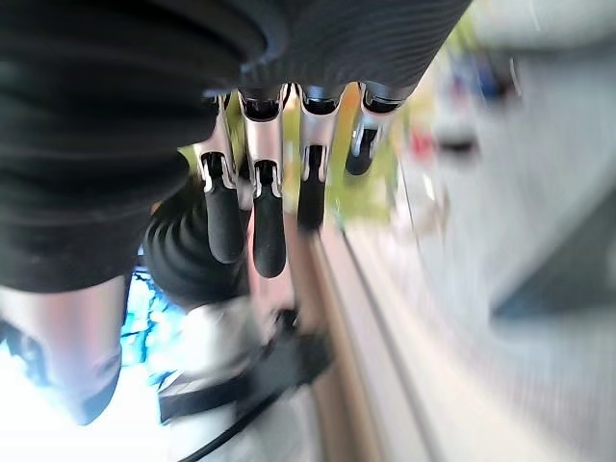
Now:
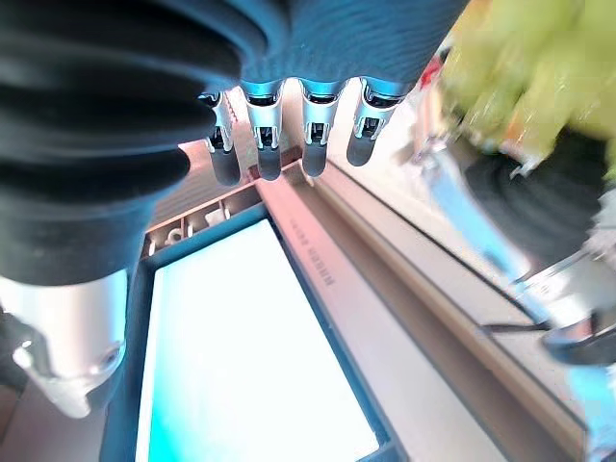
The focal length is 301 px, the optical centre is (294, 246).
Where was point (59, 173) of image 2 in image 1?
on the gripper
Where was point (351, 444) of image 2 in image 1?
hidden
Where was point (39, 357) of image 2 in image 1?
on the gripper
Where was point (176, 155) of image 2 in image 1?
on the gripper
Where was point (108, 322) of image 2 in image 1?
on the gripper
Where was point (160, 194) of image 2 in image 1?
on the gripper
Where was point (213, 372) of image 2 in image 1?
hidden
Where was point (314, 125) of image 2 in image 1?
moved
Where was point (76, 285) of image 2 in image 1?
on the gripper
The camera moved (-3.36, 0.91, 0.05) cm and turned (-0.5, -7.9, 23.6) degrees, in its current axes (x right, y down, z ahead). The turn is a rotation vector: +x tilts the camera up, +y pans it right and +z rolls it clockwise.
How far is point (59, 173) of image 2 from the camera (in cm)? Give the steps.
Match in image 1: it moves with the camera, so can't triangulate
Depth by eye ≈ 4.5 cm
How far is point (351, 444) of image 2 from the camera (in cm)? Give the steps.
Match in image 1: hidden, so can't triangulate
Depth by eye ≈ 107.6 cm
